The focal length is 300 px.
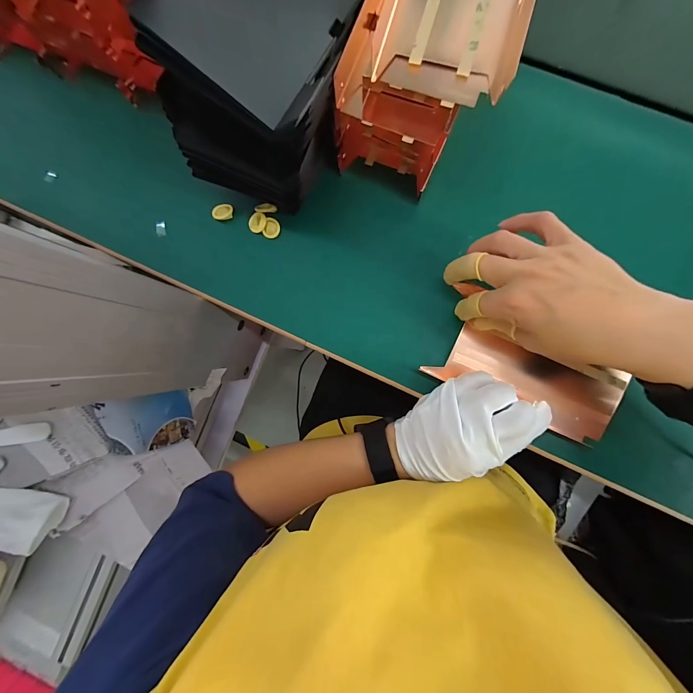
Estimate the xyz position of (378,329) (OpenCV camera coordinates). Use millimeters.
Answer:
(35, -19, 325)

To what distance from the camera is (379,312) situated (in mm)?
326

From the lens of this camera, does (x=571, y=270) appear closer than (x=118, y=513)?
Yes

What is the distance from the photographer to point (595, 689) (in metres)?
0.130

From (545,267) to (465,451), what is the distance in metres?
0.137

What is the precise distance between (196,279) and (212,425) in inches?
11.18

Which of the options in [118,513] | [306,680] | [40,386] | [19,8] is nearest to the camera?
[306,680]

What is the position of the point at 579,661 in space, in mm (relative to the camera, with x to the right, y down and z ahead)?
(109, 147, 138)

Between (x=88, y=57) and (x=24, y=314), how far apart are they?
0.282 metres

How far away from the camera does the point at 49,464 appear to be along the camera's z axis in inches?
13.19

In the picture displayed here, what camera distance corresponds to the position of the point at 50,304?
0.272 metres

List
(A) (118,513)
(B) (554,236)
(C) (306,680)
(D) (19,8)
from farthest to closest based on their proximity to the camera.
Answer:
(A) (118,513), (D) (19,8), (B) (554,236), (C) (306,680)

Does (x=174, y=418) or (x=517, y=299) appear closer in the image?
(x=517, y=299)

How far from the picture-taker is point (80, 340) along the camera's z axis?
1.040 ft

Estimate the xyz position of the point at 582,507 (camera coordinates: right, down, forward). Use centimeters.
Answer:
(52.8, 36.0, 66.1)

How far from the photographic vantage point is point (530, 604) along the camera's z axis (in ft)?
0.526

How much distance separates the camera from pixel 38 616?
1.204ft

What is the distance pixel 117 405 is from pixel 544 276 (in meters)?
0.374

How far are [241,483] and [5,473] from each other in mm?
281

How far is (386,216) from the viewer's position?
1.003ft

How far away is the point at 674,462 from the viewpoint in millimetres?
257

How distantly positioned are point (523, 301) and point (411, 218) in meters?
0.160
